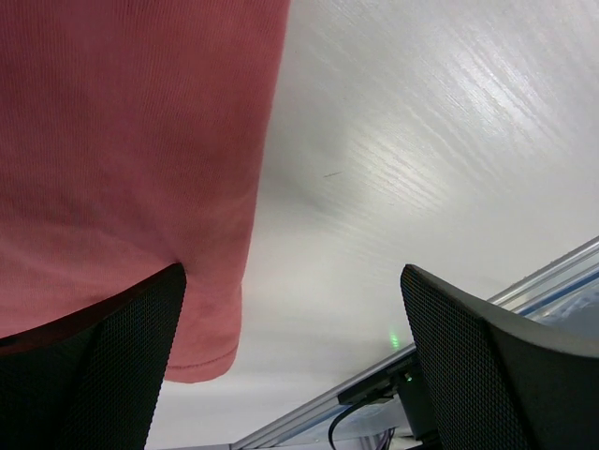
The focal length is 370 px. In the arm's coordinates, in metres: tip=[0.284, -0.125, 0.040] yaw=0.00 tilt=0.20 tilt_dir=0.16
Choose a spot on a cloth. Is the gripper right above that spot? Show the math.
Cloth: at (122, 169)
Spot straight below the gripper: (279, 220)
Error right in the picture ≈ -0.050 m
Error up in the picture ≈ 0.052 m
Picture right, in the arm's axes = (cos(yaw), sin(yaw)) = (cos(0.00), sin(0.00)) = (1.000, 0.000)
Picture up, in the arm's axes = (-sin(yaw), cos(yaw)) = (0.000, 1.000)
Move = error right × picture right + error up × picture up = -0.050 × (1.000, 0.000) + 0.052 × (0.000, 1.000) = (-0.050, 0.052) m
New position = tip + move = (0.284, -0.125) + (-0.050, 0.052) = (0.234, -0.073) m
Distance to move = √((-0.050)² + 0.052²) = 0.072 m
Lined up (within 0.02 m)? 0.072 ≥ 0.02, so no
